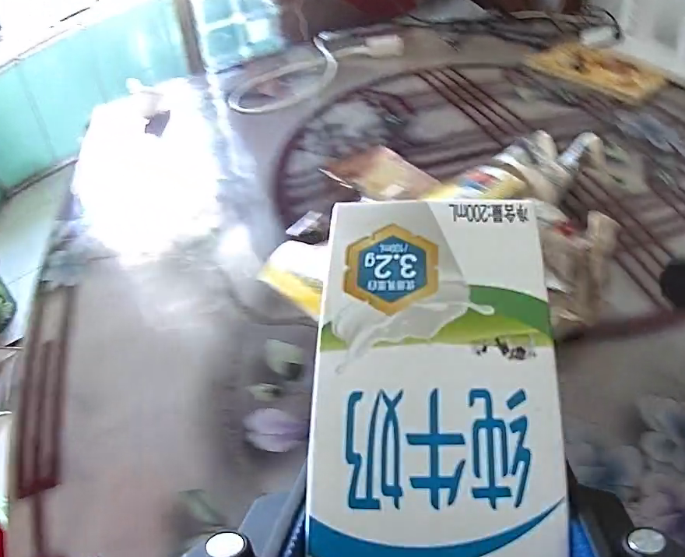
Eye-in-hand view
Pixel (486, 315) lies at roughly 4 in from the camera.
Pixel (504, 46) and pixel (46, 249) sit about 24 in from each other.
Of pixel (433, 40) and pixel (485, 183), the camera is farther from pixel (433, 40).
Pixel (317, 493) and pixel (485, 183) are 9 in apart.
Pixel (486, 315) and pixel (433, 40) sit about 25 in from each other.
